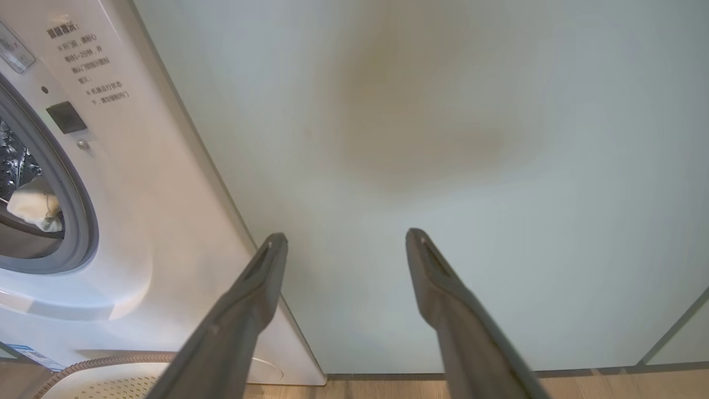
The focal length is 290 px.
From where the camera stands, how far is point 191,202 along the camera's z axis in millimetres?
236

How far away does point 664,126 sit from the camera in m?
0.179

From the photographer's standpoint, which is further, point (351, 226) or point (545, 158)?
point (351, 226)

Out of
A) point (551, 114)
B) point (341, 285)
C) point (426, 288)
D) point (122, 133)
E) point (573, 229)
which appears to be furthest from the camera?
point (341, 285)

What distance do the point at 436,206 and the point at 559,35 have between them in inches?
4.78

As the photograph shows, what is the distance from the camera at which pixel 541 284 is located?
26.8 centimetres

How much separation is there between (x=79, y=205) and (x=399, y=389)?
1.646 feet

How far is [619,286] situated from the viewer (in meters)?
0.264

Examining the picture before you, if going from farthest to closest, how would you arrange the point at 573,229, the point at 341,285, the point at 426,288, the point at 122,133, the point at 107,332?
the point at 107,332 > the point at 341,285 > the point at 573,229 > the point at 122,133 > the point at 426,288

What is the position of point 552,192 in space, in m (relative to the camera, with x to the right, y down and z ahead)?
(0.142, -0.005, 0.210)

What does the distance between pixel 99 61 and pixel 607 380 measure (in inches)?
27.88

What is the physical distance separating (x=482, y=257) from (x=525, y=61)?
0.154 m

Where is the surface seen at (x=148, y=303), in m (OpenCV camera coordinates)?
(-0.249, 0.126, 0.333)

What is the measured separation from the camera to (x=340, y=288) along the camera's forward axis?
288 mm

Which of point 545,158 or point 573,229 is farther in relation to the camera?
point 573,229

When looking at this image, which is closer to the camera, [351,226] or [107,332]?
[351,226]

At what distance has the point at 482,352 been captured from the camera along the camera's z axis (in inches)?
2.52

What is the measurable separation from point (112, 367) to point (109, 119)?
44.3cm

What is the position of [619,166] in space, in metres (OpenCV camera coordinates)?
(0.179, -0.022, 0.196)

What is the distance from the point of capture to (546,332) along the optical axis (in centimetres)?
31.5

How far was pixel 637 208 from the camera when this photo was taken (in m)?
0.214

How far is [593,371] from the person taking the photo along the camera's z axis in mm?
428

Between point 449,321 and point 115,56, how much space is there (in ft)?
0.745
